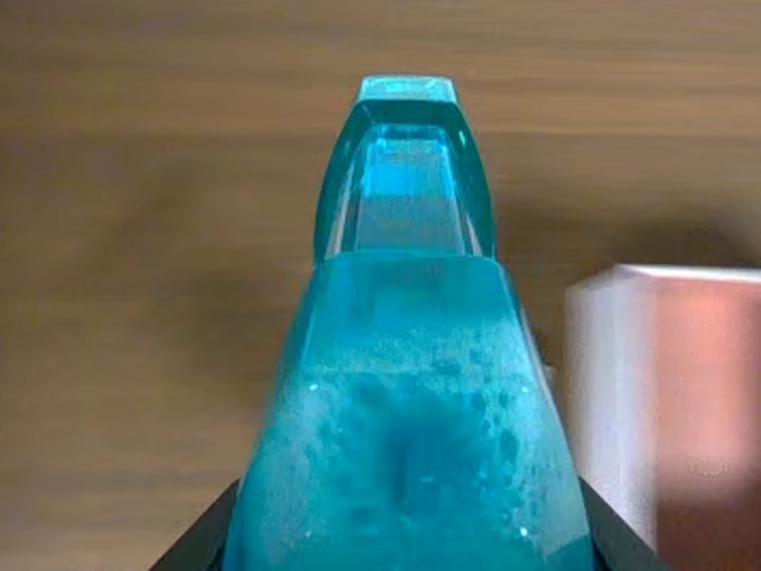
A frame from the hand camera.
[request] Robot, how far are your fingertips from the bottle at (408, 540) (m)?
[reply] 0.03
